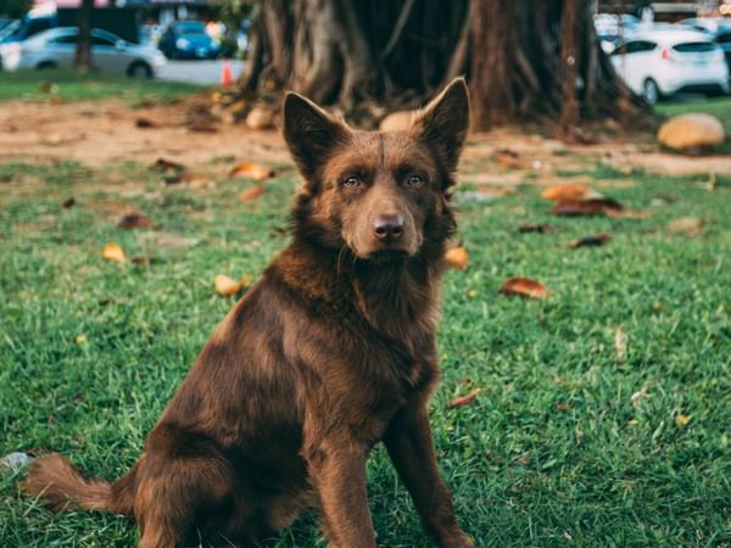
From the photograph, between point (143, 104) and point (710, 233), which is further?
point (143, 104)

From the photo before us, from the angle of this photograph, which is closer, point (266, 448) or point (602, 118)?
point (266, 448)

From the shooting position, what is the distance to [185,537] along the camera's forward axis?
274cm

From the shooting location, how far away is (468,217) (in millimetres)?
7074

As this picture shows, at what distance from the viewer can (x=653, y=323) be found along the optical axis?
450 centimetres

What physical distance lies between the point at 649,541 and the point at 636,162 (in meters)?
7.58

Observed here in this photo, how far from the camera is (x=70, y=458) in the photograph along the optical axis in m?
3.39

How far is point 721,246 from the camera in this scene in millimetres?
5945

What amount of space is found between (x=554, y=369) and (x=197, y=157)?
271 inches

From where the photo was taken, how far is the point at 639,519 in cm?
302

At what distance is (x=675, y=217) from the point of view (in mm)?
6996

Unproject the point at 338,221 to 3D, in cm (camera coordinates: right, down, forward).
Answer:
(-9, -18, 299)

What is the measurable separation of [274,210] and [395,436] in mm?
4625

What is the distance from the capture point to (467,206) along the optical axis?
7488 mm

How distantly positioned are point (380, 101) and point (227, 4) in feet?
32.4

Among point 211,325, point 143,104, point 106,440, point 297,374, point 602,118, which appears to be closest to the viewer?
point 297,374

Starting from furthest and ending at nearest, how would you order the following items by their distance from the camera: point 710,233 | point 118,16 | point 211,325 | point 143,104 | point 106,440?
1. point 118,16
2. point 143,104
3. point 710,233
4. point 211,325
5. point 106,440

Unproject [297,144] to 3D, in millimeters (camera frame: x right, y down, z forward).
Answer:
(-235, -451, 3115)

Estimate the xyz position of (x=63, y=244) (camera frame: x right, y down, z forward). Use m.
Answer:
(-2.11, -0.21, 6.26)

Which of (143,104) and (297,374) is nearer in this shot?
(297,374)

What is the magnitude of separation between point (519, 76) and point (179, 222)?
626 centimetres

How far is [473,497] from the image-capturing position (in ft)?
10.5

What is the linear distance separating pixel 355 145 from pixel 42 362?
2015 mm
